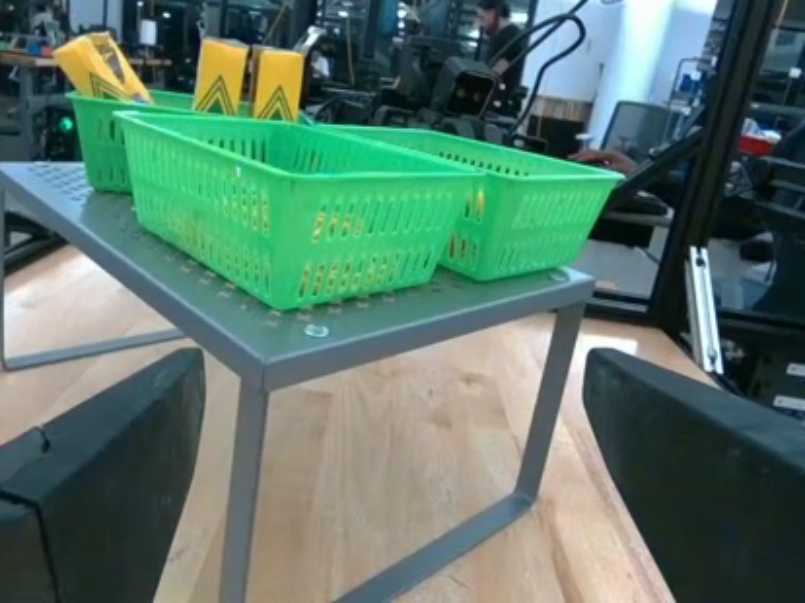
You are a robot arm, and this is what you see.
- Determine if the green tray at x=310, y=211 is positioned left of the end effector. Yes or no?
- yes
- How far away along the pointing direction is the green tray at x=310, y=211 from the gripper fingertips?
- around 120 millimetres
